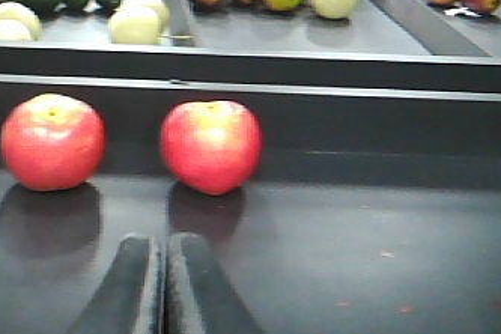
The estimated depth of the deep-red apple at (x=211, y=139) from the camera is 70.2 centimetres.
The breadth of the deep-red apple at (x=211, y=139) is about 9.7 centimetres.
